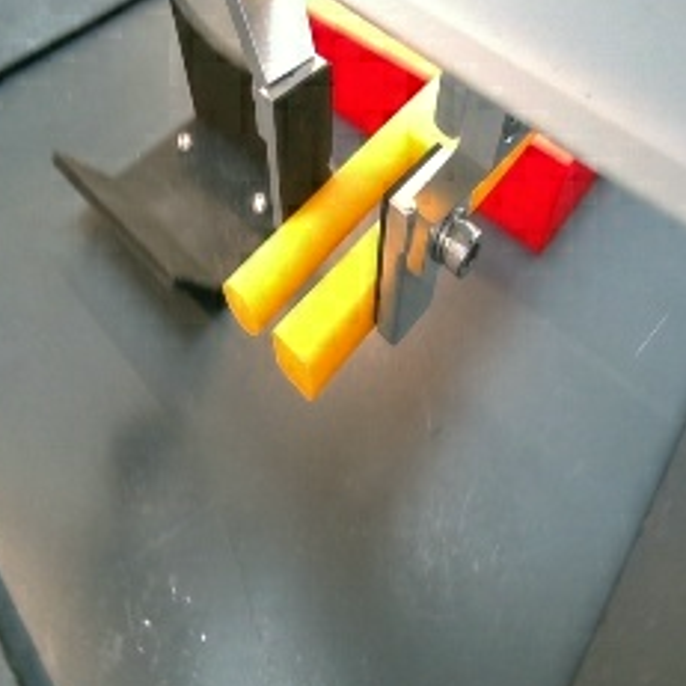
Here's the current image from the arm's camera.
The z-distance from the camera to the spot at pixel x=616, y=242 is 28 cm.
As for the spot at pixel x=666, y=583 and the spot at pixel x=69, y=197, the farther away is the spot at pixel x=69, y=197.
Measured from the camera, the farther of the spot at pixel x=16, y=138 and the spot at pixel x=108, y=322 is the spot at pixel x=16, y=138.
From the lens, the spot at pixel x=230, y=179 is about 30 cm away.
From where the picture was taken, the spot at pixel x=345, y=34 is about 30 cm away.
